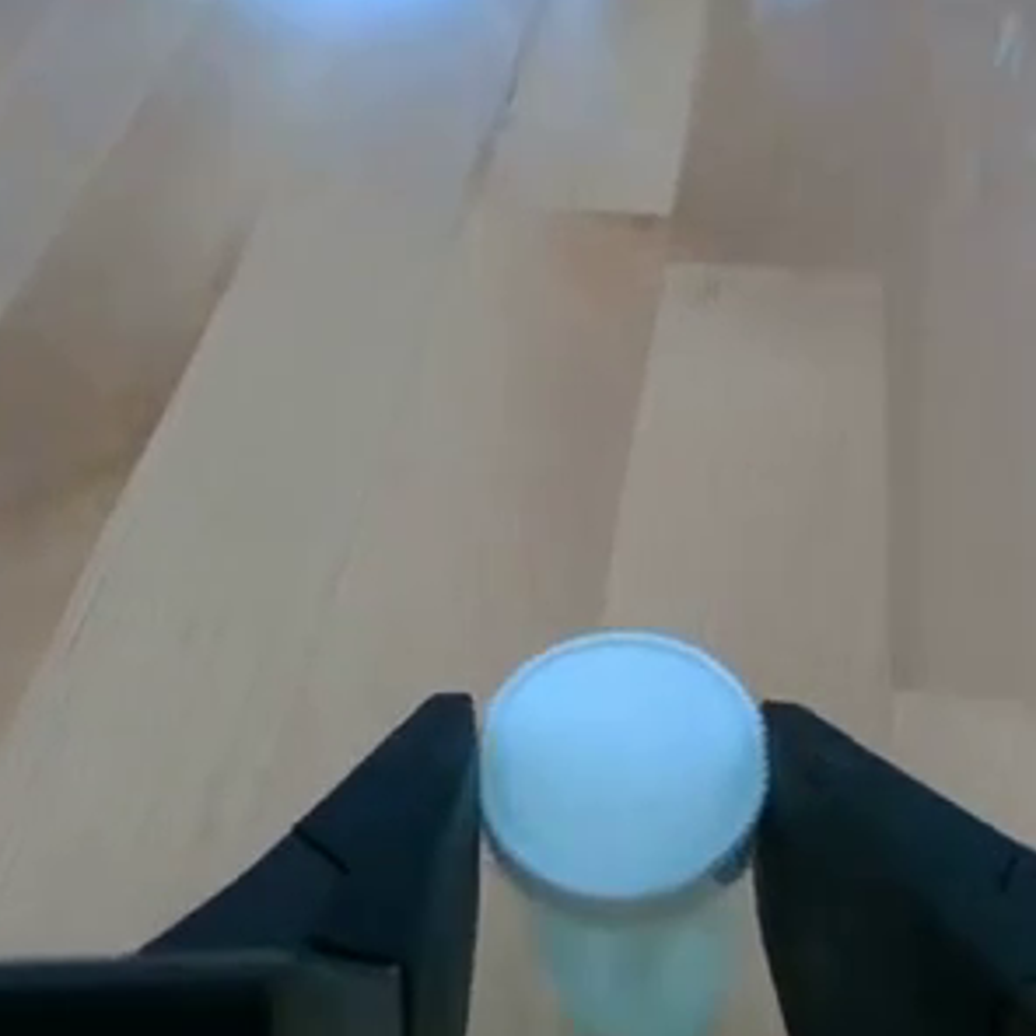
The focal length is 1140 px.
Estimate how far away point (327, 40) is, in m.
0.309
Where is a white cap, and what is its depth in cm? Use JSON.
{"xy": [624, 761], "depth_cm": 10.1}
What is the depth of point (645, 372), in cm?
22.4
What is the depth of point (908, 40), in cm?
29.1
